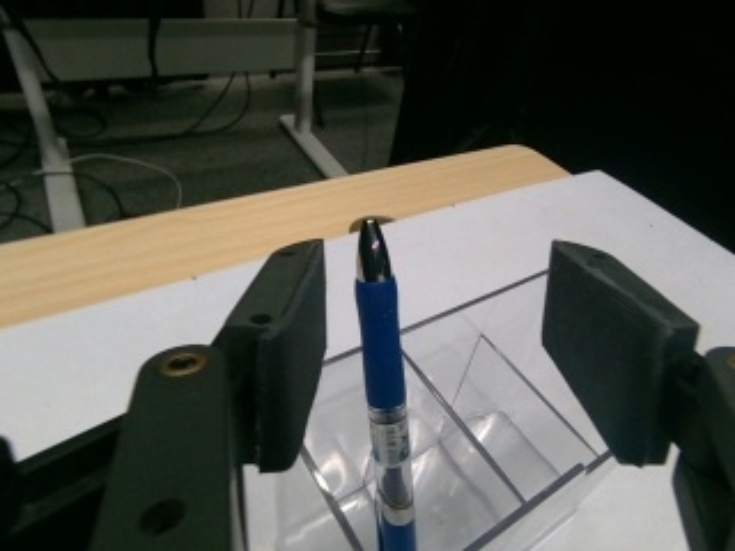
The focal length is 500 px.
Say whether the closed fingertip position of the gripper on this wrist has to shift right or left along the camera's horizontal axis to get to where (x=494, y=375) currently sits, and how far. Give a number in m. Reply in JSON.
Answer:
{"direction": "right", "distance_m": 0.031}

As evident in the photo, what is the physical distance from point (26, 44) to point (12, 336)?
1.322 m

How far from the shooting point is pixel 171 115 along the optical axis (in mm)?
1824

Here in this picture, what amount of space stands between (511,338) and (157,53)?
148.6cm

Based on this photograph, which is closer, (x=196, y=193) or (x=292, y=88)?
(x=196, y=193)

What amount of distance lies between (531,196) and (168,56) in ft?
4.314

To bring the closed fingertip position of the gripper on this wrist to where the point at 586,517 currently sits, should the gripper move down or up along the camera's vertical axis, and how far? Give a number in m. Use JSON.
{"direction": "down", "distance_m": 0.102}

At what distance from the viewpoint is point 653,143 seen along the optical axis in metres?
0.936

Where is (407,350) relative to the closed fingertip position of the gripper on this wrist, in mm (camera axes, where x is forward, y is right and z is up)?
(54, -4, -17)

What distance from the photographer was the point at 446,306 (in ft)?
1.011

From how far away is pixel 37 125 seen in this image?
136.2 cm

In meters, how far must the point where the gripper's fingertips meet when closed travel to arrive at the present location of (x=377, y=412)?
0.044

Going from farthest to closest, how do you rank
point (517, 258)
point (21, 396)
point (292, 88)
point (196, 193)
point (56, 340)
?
point (292, 88)
point (196, 193)
point (517, 258)
point (56, 340)
point (21, 396)

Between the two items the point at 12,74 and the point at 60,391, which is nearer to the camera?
the point at 60,391

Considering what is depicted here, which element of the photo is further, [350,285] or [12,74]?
[12,74]

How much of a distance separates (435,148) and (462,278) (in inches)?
44.41

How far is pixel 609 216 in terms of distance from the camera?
16.39 inches

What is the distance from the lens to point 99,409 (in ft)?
0.761

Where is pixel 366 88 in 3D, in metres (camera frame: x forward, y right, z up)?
(2.241, -0.001, 0.840)

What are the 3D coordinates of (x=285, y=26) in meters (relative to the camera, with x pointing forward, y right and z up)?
(1.520, -0.243, 0.752)

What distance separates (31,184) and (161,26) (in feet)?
1.847

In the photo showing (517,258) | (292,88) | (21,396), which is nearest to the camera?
(21,396)

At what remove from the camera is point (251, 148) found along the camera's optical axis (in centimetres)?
172.8

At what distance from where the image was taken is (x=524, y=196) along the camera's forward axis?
0.421 m

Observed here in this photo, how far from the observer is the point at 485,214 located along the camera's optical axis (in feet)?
1.284

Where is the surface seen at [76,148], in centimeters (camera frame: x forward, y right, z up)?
(158.5, -88.7, 39.1)

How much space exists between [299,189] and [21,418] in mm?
254
